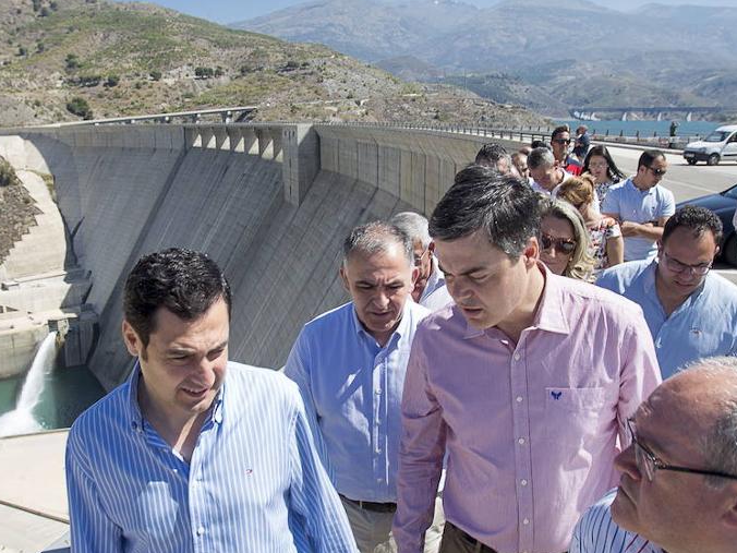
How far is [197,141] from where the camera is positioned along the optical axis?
3032cm

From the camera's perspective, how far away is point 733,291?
325cm

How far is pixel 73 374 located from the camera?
30.1 meters

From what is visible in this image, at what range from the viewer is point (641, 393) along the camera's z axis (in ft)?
7.38

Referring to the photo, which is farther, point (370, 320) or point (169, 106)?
point (169, 106)

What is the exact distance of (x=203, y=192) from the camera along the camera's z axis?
2678 cm

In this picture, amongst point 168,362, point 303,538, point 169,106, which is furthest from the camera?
point 169,106

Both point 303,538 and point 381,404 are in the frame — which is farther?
point 381,404

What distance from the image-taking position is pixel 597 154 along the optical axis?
22.4 ft

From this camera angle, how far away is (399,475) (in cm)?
239

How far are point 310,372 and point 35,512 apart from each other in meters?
12.9

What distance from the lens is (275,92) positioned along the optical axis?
6318cm

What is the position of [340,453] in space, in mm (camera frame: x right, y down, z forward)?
(-127, 759, 2977)

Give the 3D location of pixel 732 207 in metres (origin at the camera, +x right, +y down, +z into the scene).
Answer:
(4.53, -0.87, 8.93)

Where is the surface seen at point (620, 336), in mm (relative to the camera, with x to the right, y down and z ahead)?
(777, 184, 2196)

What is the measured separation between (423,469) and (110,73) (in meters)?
81.3

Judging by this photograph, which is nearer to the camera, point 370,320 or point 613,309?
point 613,309

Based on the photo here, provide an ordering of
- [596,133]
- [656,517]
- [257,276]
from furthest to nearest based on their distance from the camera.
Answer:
[596,133], [257,276], [656,517]

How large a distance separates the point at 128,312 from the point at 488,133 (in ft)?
51.4

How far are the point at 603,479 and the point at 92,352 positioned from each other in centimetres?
3220

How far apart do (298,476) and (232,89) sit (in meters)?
69.0

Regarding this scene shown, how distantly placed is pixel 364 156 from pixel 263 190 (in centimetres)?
691

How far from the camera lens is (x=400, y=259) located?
2894 millimetres
